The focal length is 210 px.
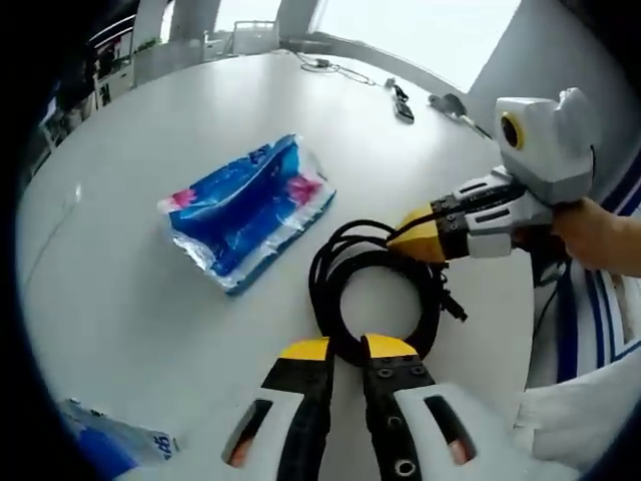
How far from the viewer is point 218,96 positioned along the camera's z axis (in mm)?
278

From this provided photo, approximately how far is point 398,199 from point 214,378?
238 mm

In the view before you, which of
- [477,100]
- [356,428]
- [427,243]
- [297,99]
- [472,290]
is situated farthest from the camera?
[477,100]

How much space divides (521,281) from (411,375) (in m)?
0.299

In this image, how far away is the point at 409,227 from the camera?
0.163 meters

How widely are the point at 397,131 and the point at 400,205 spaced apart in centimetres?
22.1

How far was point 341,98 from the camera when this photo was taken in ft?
1.264

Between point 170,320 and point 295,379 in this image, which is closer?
point 295,379

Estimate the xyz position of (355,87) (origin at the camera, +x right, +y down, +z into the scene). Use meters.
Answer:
(0.038, -0.457, 0.483)

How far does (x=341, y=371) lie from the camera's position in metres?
0.122

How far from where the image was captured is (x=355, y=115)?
342 millimetres

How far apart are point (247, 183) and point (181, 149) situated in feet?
0.496

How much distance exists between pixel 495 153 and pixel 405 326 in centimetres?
89.4

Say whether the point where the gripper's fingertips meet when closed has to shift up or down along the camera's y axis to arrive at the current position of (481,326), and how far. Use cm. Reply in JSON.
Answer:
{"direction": "down", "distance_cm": 3.0}

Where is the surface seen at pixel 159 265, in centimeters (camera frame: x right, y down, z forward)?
(-13.9, 1.3, 11.7)

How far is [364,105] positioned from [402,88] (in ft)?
1.813

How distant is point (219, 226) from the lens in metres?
0.131

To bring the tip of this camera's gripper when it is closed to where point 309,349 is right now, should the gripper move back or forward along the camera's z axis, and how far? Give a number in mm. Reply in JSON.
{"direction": "back", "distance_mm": 32}

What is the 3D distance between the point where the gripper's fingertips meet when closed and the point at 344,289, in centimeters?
3.5

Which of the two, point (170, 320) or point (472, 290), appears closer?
point (170, 320)

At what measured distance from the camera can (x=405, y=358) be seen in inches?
3.18

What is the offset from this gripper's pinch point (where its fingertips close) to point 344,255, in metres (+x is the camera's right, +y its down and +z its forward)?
(0.004, -0.044, 0.045)

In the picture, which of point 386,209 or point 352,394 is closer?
point 352,394

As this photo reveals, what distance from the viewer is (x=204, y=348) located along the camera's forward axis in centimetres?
10.3

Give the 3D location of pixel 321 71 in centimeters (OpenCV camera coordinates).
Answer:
(-6.9, -58.5, 52.6)

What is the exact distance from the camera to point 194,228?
0.369 feet

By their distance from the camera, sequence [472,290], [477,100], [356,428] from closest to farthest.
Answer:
[356,428] → [472,290] → [477,100]
